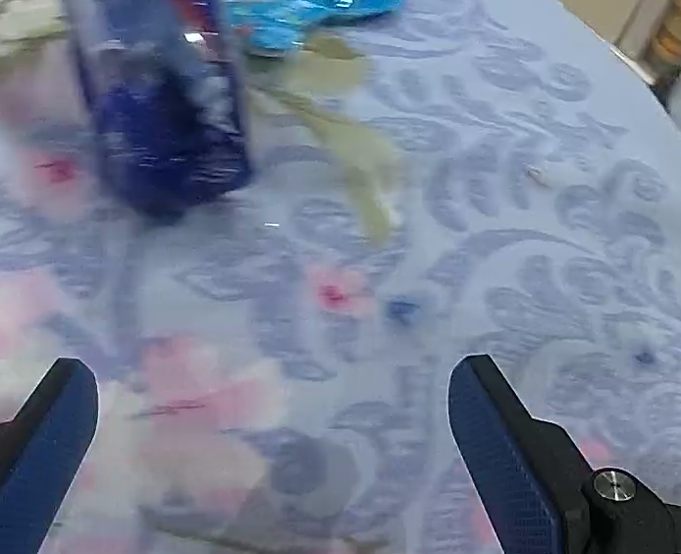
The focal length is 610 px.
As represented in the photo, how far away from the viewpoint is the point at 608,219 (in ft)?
0.697

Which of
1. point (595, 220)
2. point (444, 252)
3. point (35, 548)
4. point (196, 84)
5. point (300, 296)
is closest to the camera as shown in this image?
point (35, 548)

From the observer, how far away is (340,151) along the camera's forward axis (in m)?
0.189

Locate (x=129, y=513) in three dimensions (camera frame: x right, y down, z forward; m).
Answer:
(-0.043, 0.051, 0.117)

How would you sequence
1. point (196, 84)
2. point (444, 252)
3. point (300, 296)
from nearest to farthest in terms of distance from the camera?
point (196, 84) < point (300, 296) < point (444, 252)

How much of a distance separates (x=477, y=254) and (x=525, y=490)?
0.110 meters

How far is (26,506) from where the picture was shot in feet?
0.251

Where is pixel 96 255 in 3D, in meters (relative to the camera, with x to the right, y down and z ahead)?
(-0.061, -0.005, 0.145)

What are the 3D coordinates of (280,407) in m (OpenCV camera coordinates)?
(-0.014, 0.031, 0.141)

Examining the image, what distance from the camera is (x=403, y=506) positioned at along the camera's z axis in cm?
13.6

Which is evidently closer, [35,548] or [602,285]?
[35,548]

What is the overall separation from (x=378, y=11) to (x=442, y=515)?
0.635 feet

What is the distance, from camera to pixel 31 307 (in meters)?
0.133

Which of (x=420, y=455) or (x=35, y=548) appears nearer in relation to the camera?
(x=35, y=548)

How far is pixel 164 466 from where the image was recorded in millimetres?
125

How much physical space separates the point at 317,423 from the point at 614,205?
0.481 feet

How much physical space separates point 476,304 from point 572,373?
3.7 cm

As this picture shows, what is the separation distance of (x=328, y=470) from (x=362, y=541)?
0.019 m

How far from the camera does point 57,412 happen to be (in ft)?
0.296

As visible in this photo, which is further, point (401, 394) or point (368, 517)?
point (401, 394)

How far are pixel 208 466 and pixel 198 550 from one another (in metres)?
0.020

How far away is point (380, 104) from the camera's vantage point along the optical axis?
0.679 ft

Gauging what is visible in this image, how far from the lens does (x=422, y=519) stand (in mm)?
135
